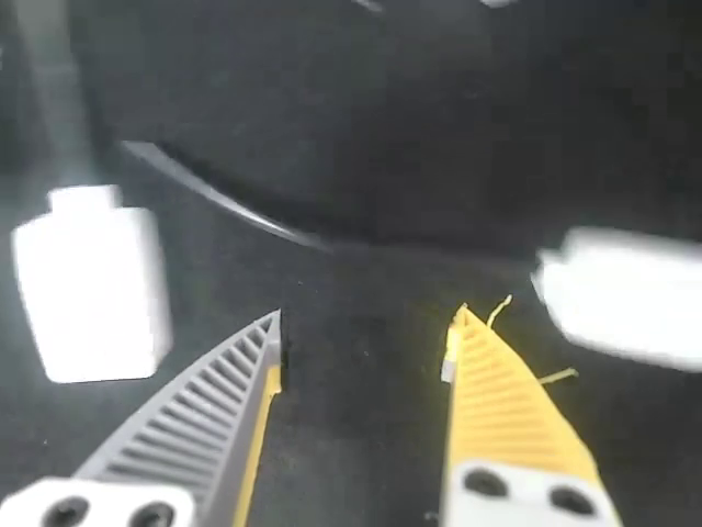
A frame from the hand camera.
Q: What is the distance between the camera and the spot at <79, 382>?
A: 169 mm
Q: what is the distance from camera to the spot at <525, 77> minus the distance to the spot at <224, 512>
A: 55 mm
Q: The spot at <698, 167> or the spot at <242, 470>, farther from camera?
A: The spot at <698, 167>
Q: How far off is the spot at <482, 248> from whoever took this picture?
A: 152 mm
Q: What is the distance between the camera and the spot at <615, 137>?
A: 140 mm
